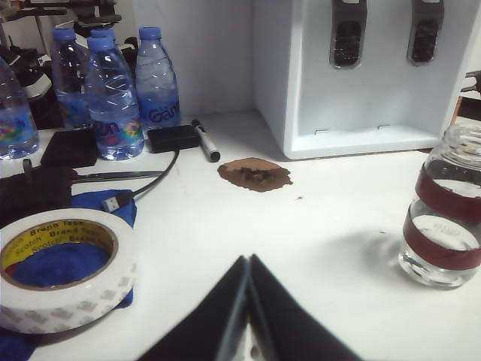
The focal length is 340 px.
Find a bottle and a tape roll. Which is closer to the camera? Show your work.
Bottle: pixel (155, 80), depth ≈ 53.5 cm
Tape roll: pixel (57, 308), depth ≈ 25.1 cm
Comparison: 25.1 < 53.5
Closer: tape roll
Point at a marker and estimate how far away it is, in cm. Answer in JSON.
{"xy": [211, 150], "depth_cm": 50.2}
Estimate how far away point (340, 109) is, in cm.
50.8
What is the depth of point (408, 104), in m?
0.52
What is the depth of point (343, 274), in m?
0.32
